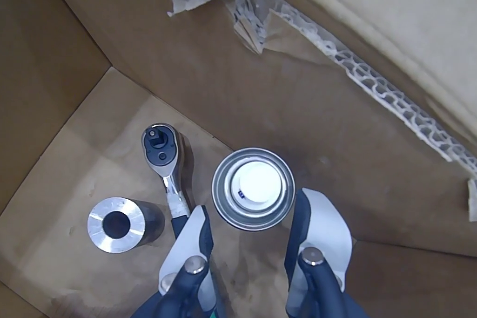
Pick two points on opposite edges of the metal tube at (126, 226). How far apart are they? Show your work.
Physical size ≈ 3.8 cm
Opposite edges: (116, 197), (134, 248)
Size in the image = √((134 - 116)² + (248 - 197)²) = 54 px
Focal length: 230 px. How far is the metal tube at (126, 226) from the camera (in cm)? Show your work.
Distance = focal length · physical size / size in the image = 230 · 3.8 / 54 = 16.2 cm
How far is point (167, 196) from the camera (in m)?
0.186
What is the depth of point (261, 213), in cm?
11.8
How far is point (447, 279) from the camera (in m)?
0.124
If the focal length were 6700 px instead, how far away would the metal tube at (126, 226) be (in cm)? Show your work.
Distance = focal length · physical size / size in the image = 6700 · 3.8 / 54 = 471.5 cm
